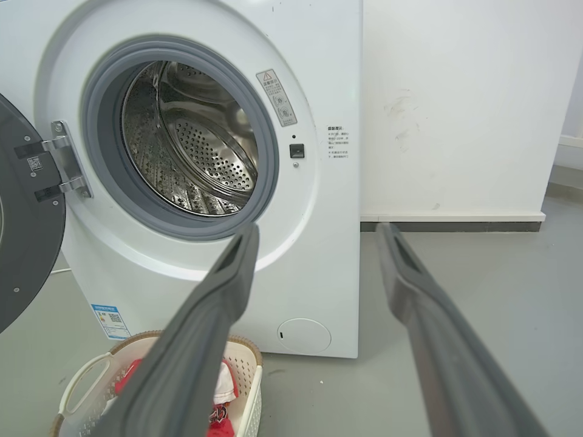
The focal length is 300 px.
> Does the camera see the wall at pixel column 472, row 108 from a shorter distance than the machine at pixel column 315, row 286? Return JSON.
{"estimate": false}
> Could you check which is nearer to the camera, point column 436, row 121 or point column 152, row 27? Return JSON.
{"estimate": "point column 152, row 27"}
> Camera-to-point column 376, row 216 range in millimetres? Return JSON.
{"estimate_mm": 1105}
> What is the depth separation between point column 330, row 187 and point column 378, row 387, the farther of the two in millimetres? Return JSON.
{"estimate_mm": 146}
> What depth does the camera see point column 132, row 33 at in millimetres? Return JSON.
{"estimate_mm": 434}
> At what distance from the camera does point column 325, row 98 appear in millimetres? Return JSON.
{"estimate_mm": 403}
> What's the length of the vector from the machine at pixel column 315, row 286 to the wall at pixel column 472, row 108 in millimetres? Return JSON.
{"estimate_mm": 787}
